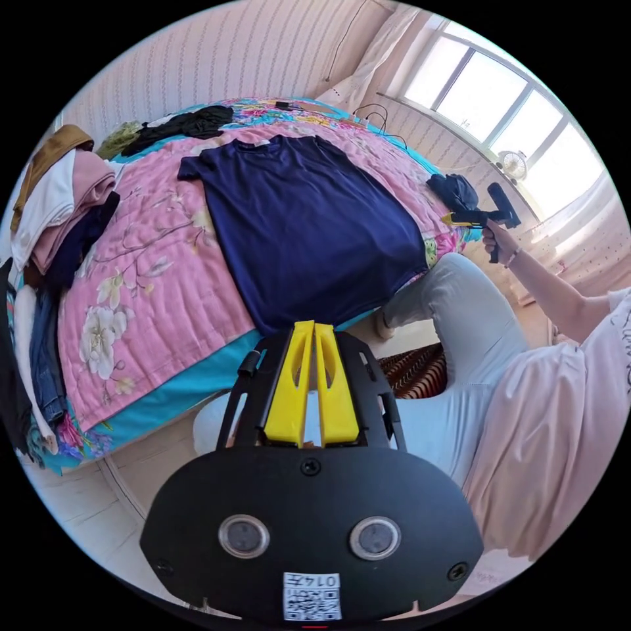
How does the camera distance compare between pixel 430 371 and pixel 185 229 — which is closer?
pixel 185 229

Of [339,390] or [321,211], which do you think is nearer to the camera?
[339,390]

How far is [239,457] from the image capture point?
0.151ft

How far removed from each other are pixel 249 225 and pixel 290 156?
301mm

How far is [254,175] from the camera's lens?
301mm

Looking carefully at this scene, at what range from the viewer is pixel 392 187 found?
1.347ft

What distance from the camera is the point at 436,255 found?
407 mm

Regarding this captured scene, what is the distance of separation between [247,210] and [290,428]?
1.061 ft

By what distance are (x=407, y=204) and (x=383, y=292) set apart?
28.6cm

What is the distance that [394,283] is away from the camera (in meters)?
0.343

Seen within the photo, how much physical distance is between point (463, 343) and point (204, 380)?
41.3 centimetres

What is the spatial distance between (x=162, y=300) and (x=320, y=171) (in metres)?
0.421

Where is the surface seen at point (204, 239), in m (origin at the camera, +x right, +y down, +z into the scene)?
(-0.168, -0.121, 0.229)

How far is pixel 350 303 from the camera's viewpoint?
30.7cm

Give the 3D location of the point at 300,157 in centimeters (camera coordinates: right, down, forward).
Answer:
(-4.4, -43.1, 37.2)

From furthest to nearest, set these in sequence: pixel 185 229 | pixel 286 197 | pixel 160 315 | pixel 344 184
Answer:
pixel 344 184
pixel 286 197
pixel 185 229
pixel 160 315

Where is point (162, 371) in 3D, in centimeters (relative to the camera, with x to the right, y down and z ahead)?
(-19.2, 6.2, 17.8)

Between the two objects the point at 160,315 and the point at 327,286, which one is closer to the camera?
the point at 160,315

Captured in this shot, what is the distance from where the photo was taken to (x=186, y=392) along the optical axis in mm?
197

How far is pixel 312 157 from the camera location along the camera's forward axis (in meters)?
0.378

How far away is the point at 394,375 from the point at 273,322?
0.330m

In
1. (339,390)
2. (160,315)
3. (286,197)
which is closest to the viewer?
(339,390)

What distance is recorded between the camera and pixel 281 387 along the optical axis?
0.077 m
